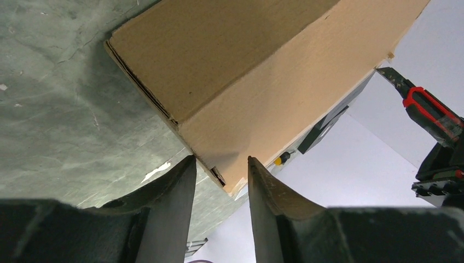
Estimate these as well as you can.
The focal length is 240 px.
Input: Do I correct left or right to get aligned with the box near <244, 67>?
Output: right
Input: How far forward along the gripper's pointing direction does the box near <244, 67> sit relative to the gripper's fingertips, in millimetres? Just the number.
Output: 7
